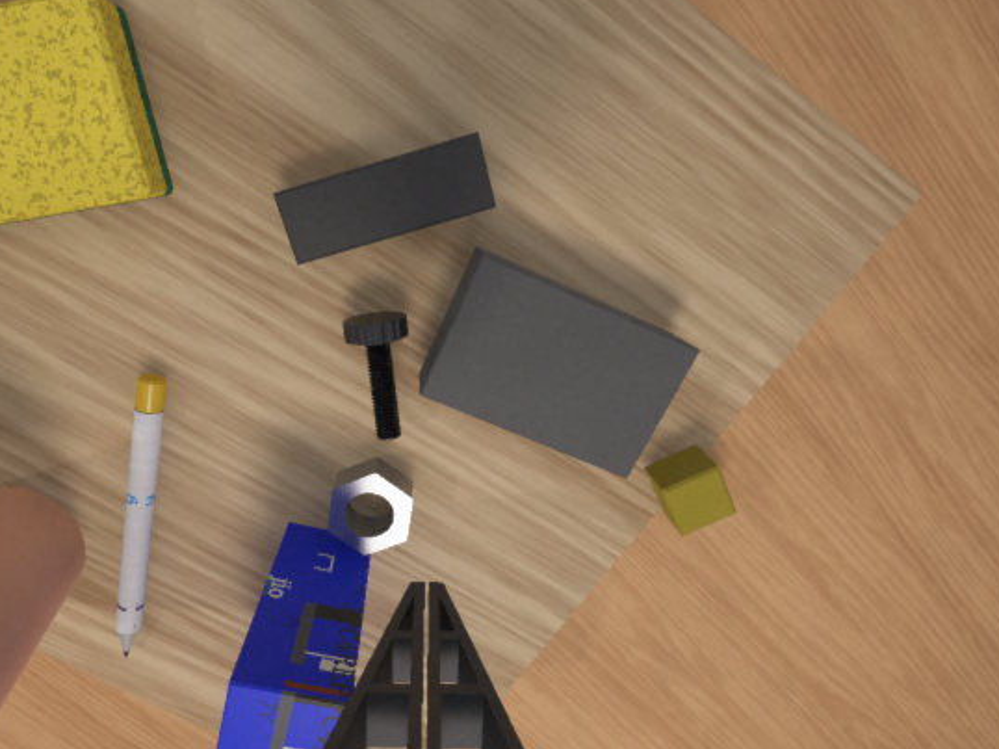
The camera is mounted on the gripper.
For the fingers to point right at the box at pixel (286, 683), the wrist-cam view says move down.
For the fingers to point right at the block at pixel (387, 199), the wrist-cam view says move up.
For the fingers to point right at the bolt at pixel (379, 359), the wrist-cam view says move up.
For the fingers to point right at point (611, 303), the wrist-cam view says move up.
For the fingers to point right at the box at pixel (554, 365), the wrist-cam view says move up.
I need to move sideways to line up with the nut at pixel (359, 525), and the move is 2.9 centimetres to the left.
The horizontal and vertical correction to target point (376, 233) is 1.9 centimetres to the left and 8.0 centimetres up.
